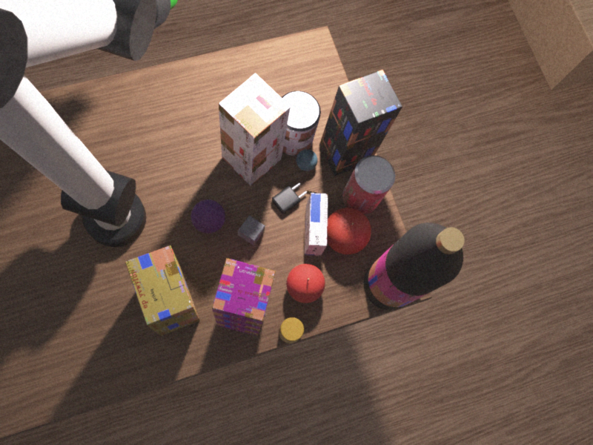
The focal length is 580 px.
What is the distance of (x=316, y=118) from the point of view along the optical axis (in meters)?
0.95

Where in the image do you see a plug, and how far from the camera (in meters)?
(287, 199), 1.009 meters

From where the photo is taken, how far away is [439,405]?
187.9cm

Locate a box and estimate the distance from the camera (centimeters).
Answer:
[242, 297], 76.6 centimeters

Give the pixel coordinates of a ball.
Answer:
[307,159]

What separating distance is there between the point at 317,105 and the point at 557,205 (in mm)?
1484

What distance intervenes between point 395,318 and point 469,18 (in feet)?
4.08

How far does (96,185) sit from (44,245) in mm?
274

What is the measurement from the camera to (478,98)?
7.264 feet

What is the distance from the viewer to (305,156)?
3.322 ft

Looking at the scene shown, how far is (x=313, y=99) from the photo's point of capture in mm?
964

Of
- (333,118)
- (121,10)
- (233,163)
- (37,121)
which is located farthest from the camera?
(233,163)

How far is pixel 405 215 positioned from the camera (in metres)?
2.05

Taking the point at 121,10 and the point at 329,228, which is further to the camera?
the point at 329,228

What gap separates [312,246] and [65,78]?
151.5cm

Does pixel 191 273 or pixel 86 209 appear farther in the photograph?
pixel 191 273

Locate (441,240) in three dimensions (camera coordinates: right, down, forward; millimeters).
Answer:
(175, 22, 702)

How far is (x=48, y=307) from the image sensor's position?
936 millimetres

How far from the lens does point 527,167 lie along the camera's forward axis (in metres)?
2.15

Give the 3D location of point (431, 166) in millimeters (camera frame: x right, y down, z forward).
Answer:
(493, -204, 2115)
